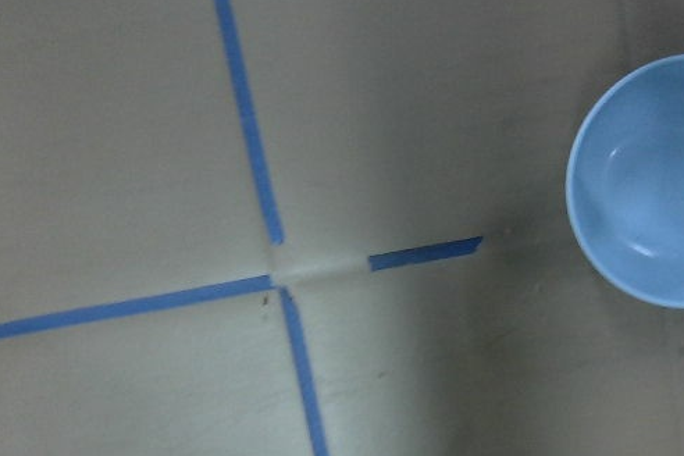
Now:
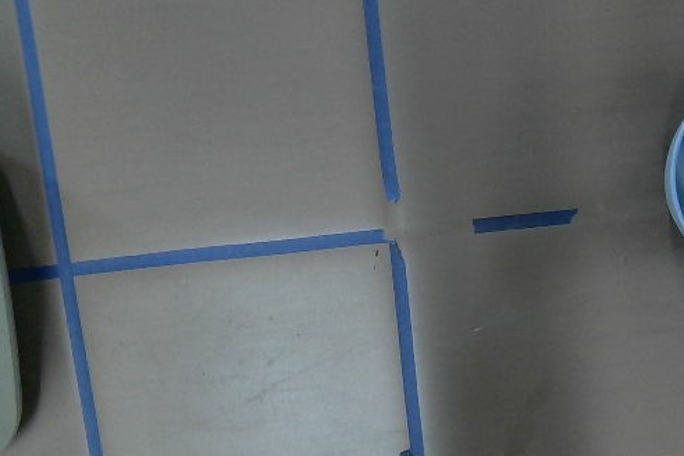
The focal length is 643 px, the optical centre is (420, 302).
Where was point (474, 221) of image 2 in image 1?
[370, 258]
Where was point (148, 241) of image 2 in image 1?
[16, 307]
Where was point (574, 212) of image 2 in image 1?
[479, 240]
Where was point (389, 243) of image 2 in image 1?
[278, 290]
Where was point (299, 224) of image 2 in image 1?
[178, 276]
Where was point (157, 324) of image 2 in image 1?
[37, 395]
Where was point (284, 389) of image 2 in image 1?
[181, 455]
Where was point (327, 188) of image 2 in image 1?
[204, 234]
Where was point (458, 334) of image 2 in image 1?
[364, 382]
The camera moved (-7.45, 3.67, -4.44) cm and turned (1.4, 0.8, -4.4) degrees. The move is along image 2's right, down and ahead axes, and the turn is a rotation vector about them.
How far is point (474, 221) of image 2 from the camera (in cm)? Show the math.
Same point in image 1: (370, 258)
Lens distortion: small
With the camera's turn undone = (370, 258) rotated by (-1.4, -0.8, 4.4) degrees = (364, 270)
Parallax in x = 364 - 474 = -110 px
Pixels from centre = 364 - 420 = -56 px
Depth = (focal length · move right - pixels from centre · move ahead) / parallax = (643 · (-7.45) - (-56) · (-4.44)) / (-110) = (-4790.35 - 248.64) / (-110) = -5038.99 / (-110) = 45.8 cm
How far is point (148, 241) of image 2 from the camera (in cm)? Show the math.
Same point in image 1: (16, 307)
Lens distortion: small
With the camera's turn undone = (16, 307) rotated by (-1.4, -0.8, 4.4) degrees = (4, 291)
Parallax in x = 4 - 148 = -144 px
Pixels from centre = 4 - 420 = -416 px
Depth = (focal length · move right - pixels from centre · move ahead) / parallax = (643 · (-7.45) - (-416) · (-4.44)) / (-144) = (-4790.35 - 1847.04) / (-144) = -6637.39 / (-144) = 46.1 cm
